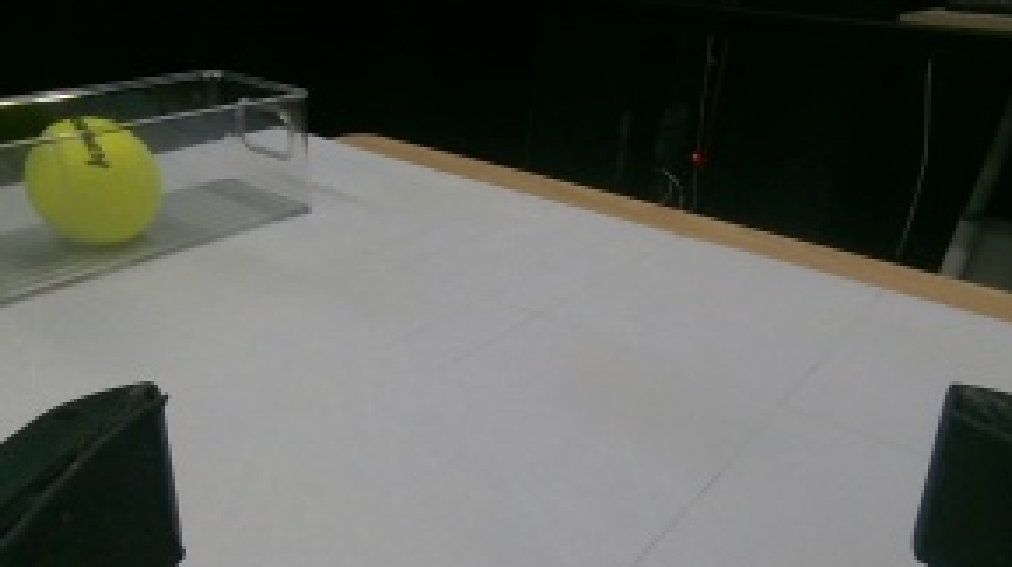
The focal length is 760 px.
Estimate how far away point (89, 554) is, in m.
0.07
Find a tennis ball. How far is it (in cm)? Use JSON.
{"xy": [92, 183], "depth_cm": 37.0}
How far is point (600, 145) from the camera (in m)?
1.53
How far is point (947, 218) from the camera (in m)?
1.44
